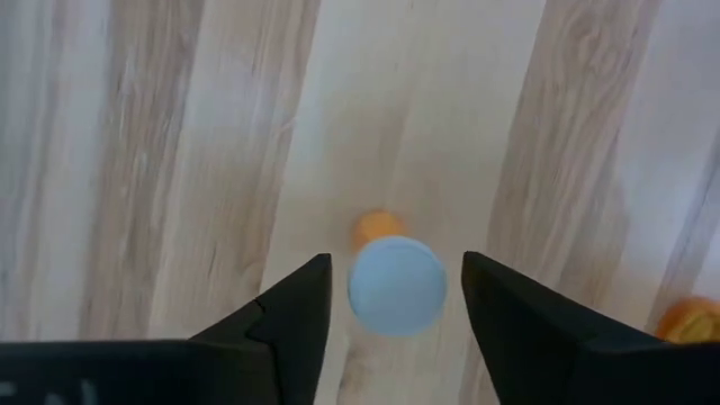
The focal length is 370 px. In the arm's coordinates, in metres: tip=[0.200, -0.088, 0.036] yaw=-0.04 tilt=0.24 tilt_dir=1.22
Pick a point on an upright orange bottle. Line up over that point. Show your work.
Upright orange bottle: pixel (395, 280)
Going straight down, the gripper lands at: (397, 269)
Error right in the picture ≈ -0.003 m
Error up in the picture ≈ 0.001 m
Picture right, in the arm's axes = (cos(yaw), sin(yaw)) = (cos(-0.04), sin(-0.04)) = (0.999, -0.040)
Picture up, in the arm's axes = (-sin(yaw), cos(yaw)) = (0.040, 0.999)
Move = error right · picture right + error up · picture up = -0.003 · (0.999, -0.040) + 0.001 · (0.040, 0.999) = (-0.003, 0.001) m
New position = tip + move = (0.200, -0.088) + (-0.003, 0.001) = (0.197, -0.087) m
Distance to move = √((-0.003)² + 0.001²) = 0.003 m
Lined up to begin with (within 0.02 m)? 0.003 < 0.02, so yes
